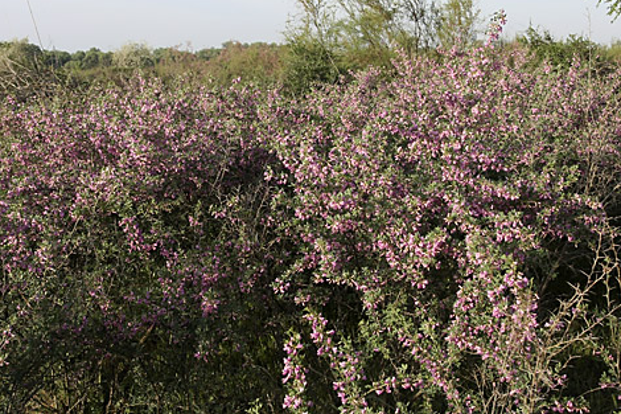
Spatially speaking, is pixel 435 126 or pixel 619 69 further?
pixel 619 69

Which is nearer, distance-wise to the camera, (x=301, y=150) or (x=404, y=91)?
(x=301, y=150)

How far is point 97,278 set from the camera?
365cm

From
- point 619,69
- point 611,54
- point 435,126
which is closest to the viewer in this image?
point 435,126

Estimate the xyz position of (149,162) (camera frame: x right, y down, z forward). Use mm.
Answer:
(-1022, -285, 4497)

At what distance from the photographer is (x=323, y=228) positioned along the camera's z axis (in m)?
3.96

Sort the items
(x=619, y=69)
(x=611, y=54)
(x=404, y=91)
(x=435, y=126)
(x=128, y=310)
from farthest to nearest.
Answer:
(x=611, y=54), (x=619, y=69), (x=404, y=91), (x=435, y=126), (x=128, y=310)

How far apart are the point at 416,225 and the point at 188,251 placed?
1.34 meters

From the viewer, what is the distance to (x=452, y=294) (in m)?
3.99

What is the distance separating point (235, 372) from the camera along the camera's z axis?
14.0 ft

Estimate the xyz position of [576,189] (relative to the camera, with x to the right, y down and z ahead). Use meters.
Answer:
(1.84, -0.12, 4.80)

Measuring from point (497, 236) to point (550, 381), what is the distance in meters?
0.99

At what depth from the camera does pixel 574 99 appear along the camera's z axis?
19.1 feet

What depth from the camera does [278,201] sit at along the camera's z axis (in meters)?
4.06

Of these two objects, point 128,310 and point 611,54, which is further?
point 611,54

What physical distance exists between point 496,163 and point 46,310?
8.65 feet

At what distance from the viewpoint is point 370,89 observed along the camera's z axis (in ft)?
27.6

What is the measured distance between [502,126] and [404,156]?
635mm

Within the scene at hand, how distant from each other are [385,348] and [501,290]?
63 centimetres

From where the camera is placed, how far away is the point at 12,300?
334 centimetres

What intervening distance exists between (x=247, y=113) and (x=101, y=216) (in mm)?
1939

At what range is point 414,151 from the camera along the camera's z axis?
4.29 m

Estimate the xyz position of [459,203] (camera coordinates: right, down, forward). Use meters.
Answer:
(0.78, -0.02, 3.66)
